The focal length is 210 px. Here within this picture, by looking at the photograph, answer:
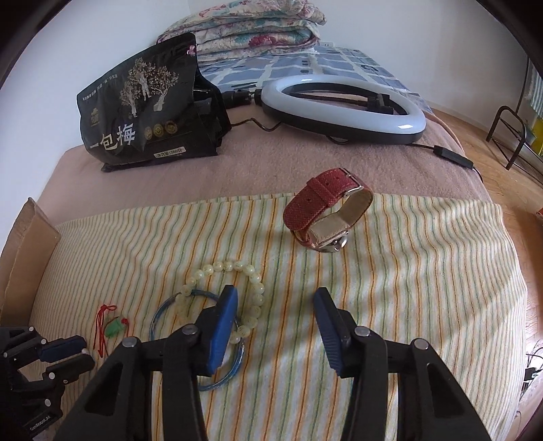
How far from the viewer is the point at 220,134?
8.98 inches

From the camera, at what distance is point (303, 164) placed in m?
0.196

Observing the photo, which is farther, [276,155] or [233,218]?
[276,155]

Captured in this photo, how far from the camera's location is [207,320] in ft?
0.276

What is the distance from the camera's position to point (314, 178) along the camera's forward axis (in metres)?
0.114

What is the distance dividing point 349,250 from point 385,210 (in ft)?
0.172

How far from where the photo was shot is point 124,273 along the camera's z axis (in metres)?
0.148

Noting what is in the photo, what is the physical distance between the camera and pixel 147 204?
0.195 m

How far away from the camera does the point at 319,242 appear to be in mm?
141

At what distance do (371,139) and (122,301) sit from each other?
28.7 cm

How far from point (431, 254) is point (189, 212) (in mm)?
202

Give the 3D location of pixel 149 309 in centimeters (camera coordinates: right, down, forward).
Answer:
(-9.3, 5.6, 13.0)

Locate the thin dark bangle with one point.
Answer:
(163, 309)

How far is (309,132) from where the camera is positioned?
0.744ft

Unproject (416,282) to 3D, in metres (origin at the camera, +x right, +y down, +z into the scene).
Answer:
(0.100, 0.033, 0.118)

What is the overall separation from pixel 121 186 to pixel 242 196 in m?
0.187

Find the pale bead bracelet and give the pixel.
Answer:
[234,267]

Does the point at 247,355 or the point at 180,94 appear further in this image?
the point at 180,94

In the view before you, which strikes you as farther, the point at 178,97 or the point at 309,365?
the point at 178,97
